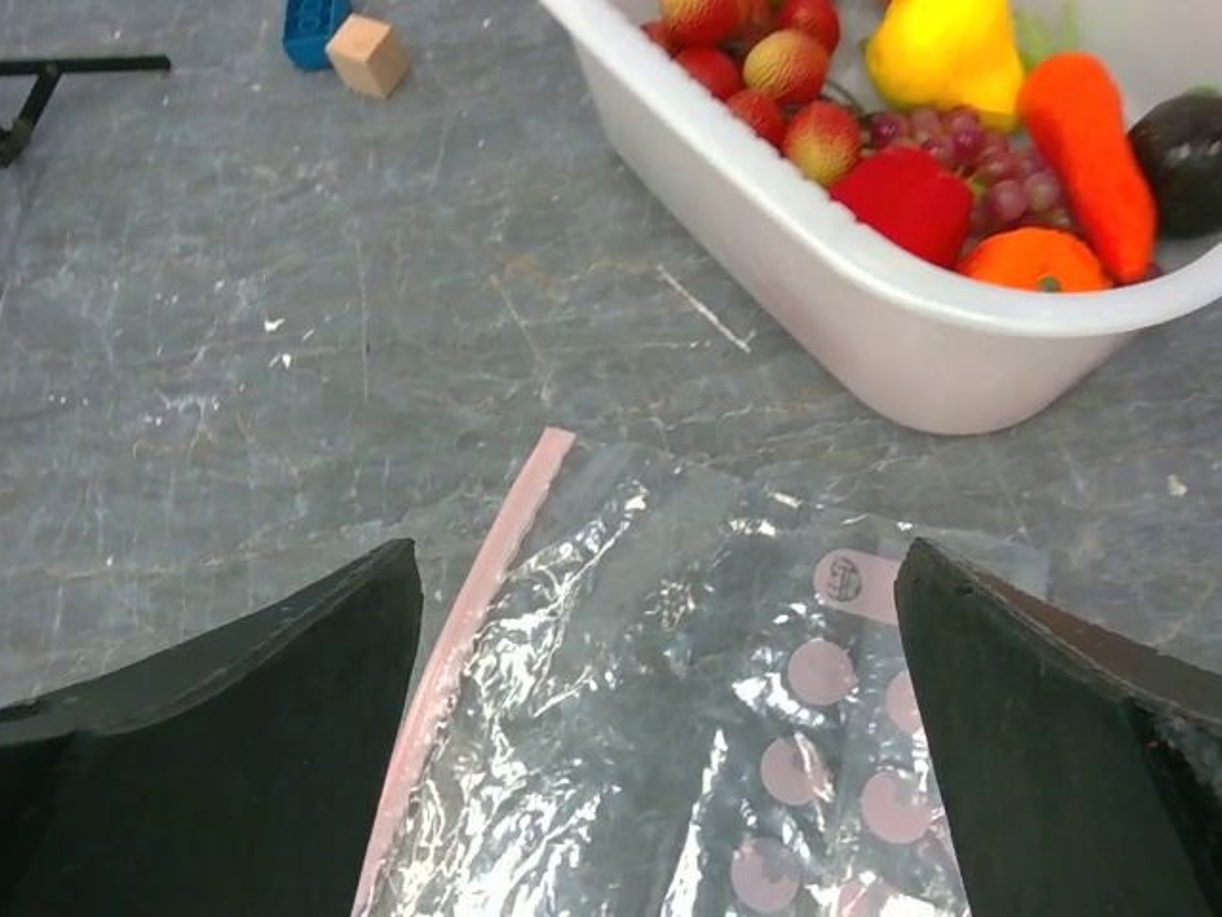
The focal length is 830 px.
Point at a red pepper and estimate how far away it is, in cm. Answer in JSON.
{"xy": [904, 191], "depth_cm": 34.6}
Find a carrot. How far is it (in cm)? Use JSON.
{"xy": [1072, 109], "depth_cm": 37.6}
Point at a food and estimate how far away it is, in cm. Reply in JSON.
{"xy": [1207, 148], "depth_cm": 35.2}
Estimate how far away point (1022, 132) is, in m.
0.416
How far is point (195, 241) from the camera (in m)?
0.468
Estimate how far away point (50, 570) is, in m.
0.400
